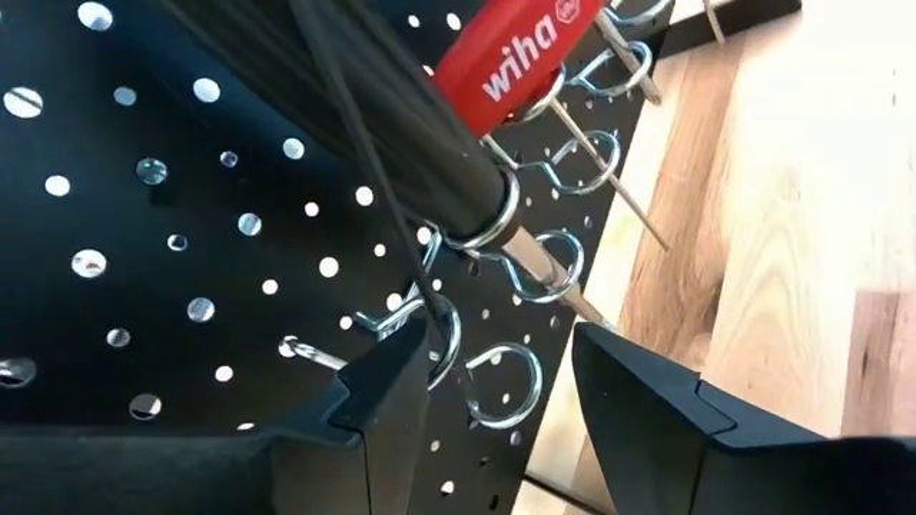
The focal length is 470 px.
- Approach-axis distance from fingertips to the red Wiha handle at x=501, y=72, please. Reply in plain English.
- Moving straight along its axis, the tool tip reaches the level of the red Wiha handle at x=501, y=72 after 1.5 inches.
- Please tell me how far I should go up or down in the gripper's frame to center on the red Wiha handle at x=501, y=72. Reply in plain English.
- The up/down offset of the red Wiha handle at x=501, y=72 from the tool axis, in the gripper's own frame, is 2.4 inches up.
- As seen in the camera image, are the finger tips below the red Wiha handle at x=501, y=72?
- Yes.
